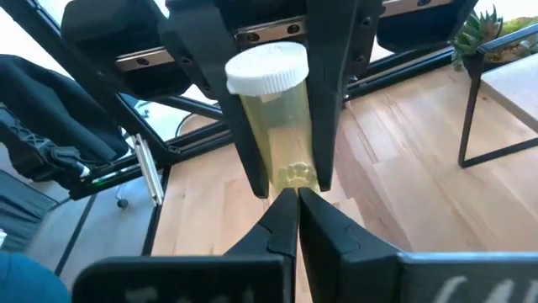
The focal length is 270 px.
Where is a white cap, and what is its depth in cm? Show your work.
Location: (266, 70)
Endpoints: (227, 75), (307, 62)
Span in the image = √((307 − 227)² + (75 − 62)²) = 81 px
True span ≈ 2.9 cm
Depth = focal length × true span / span in the image = 270 × 2.9 / 81 = 9.7 cm
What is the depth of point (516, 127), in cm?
38.1
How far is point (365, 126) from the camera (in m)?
0.49
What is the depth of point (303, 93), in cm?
10.5
